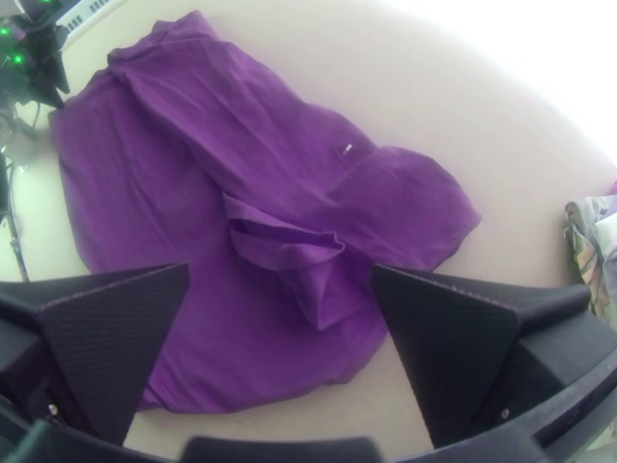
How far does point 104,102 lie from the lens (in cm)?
34.1

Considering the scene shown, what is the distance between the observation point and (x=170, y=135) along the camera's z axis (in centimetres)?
30.5

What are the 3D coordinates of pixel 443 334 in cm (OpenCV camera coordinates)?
(3.5, 2.7, 6.8)

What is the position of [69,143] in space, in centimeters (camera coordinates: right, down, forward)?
(-36.4, -12.4, 32.5)

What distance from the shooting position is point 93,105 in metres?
0.342

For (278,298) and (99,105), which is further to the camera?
(99,105)

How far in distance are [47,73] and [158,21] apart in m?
0.227

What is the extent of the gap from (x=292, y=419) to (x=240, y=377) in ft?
0.221

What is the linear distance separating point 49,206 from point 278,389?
403mm

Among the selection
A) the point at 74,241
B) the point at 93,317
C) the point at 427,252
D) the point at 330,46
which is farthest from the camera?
the point at 330,46

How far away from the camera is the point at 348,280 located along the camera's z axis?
0.812ft

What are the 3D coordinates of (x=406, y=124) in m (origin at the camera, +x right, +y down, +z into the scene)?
(0.113, -0.117, 0.304)

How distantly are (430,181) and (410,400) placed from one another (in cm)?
19.9

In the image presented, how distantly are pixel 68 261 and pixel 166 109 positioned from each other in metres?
0.238

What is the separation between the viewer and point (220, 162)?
266mm

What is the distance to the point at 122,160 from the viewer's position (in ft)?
1.005

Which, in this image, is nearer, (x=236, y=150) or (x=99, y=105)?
(x=236, y=150)

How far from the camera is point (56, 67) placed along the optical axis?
11.66 inches

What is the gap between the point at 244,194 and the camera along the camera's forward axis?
0.258 m

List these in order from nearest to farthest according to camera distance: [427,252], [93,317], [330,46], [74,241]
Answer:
1. [93,317]
2. [427,252]
3. [74,241]
4. [330,46]

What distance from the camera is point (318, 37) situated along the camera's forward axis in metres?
0.353

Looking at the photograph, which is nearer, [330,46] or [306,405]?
[306,405]

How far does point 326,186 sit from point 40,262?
15.85 inches
